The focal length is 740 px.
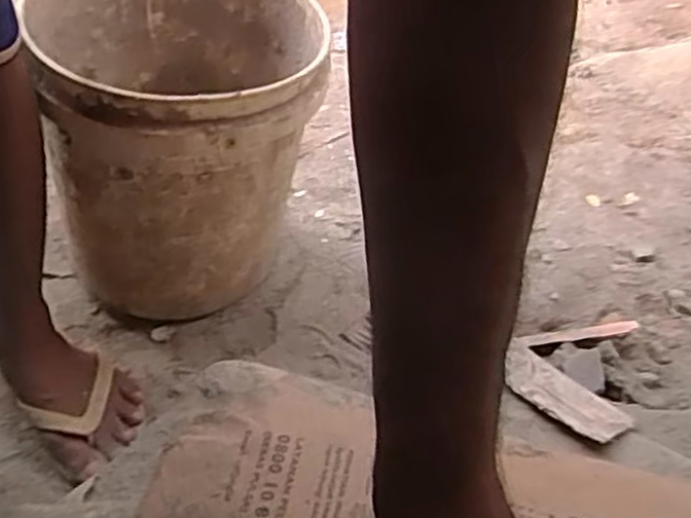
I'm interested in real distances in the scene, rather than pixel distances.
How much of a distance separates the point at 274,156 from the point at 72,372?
0.31 meters

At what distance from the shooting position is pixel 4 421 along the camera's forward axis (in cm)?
82.7

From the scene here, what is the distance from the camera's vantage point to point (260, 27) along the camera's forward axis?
88.6 cm

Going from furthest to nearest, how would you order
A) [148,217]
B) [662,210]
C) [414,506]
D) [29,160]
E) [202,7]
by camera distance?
[662,210] → [202,7] → [148,217] → [29,160] → [414,506]

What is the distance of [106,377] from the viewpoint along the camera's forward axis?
2.669 ft

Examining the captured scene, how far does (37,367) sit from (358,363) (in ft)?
1.08

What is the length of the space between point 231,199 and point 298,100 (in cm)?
13.0

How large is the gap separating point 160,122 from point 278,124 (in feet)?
0.36

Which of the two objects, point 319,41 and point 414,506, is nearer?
point 414,506

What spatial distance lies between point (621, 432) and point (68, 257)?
2.219 feet

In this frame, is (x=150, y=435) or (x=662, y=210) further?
(x=662, y=210)

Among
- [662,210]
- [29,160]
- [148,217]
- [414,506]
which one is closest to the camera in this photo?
[414,506]

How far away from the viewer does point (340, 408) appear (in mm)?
471

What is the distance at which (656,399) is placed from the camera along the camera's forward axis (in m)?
0.82

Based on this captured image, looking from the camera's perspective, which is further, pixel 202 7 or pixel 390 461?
pixel 202 7

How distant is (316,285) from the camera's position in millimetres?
943

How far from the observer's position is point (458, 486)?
0.810 feet

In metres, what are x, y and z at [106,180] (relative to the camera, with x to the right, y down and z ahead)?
(-0.233, -0.078, 0.728)

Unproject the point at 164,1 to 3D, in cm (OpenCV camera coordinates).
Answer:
(-21.7, -30.9, 87.6)

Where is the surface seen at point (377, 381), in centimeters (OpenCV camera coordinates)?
(1.2, 4.4, 27.5)

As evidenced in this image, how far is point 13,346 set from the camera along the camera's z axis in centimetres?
77.6

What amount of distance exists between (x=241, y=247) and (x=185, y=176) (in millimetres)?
140

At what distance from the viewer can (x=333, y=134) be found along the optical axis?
1.15 m
